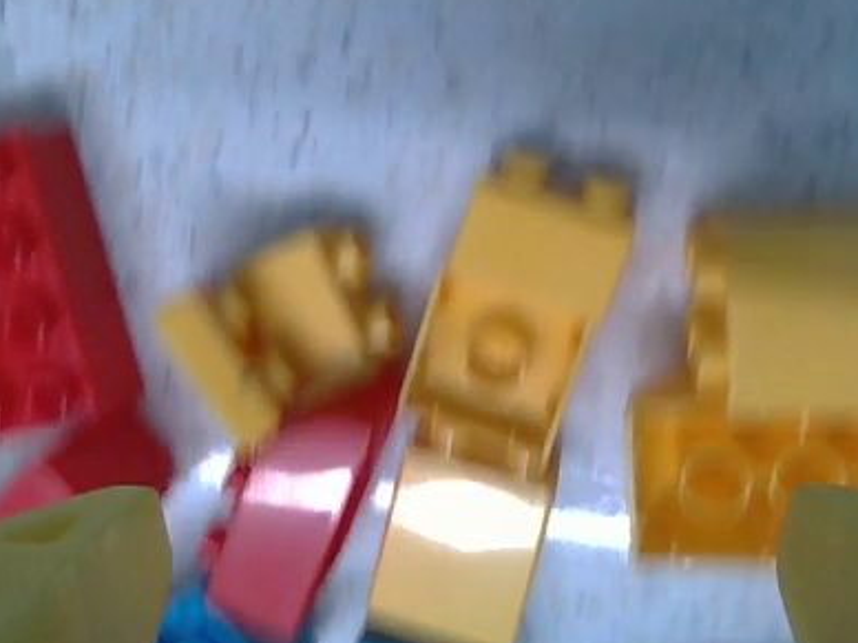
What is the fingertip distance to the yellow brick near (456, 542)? 88 mm
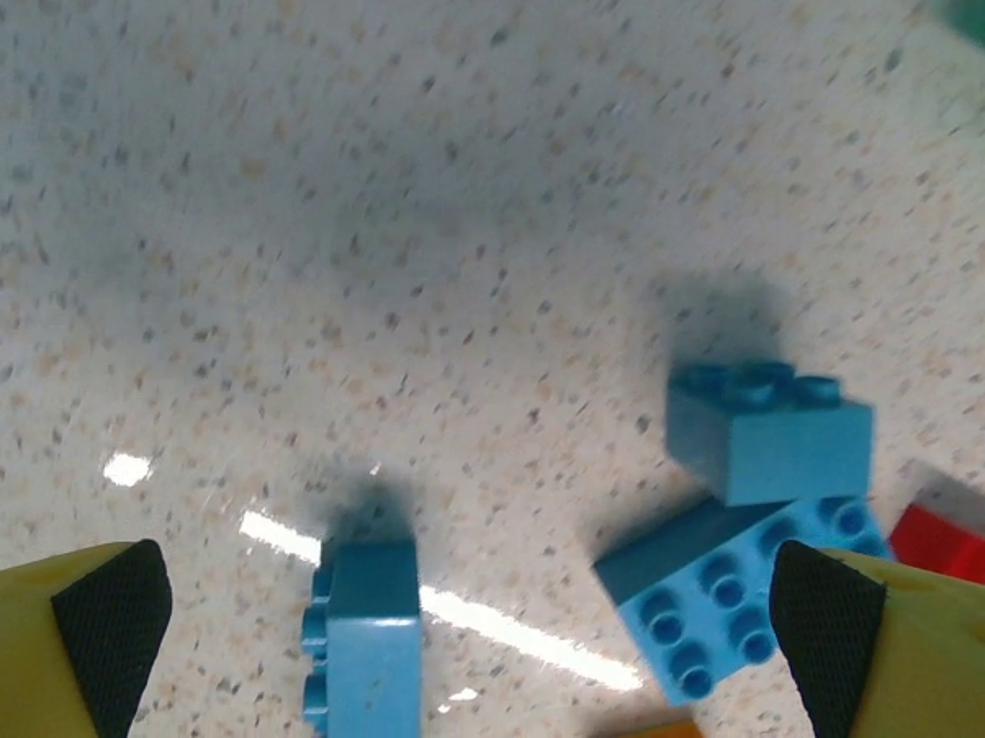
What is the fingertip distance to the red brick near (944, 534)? 137 mm
